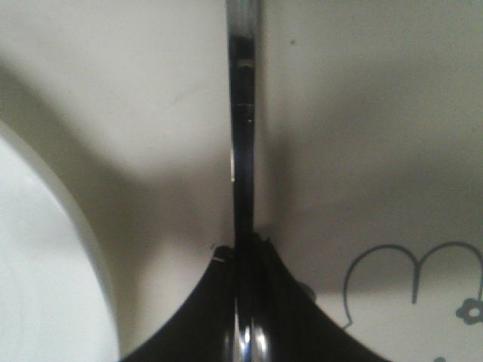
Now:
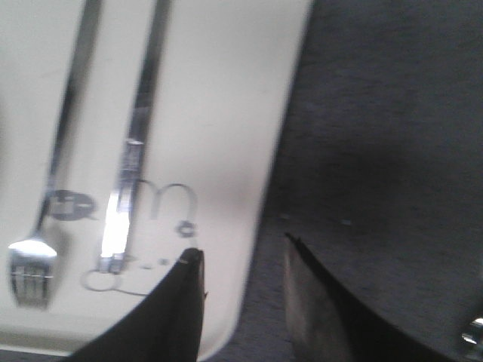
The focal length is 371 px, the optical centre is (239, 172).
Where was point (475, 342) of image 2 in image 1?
out of view
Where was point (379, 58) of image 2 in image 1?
out of view
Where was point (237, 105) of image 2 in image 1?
out of view
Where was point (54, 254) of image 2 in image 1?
out of view
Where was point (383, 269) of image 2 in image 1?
out of view
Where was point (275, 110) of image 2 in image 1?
out of view
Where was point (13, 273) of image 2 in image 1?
out of view
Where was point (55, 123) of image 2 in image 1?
[227, 175]
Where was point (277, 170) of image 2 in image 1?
out of view
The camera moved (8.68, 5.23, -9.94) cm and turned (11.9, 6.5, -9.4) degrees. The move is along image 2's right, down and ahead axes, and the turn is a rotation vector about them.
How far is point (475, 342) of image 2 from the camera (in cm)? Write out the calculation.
Same point in image 1: out of view, so can't triangulate
Depth ≈ 24.5 cm
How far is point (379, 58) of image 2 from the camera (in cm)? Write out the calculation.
Same point in image 1: out of view, so can't triangulate
Depth ≈ 22.4 cm
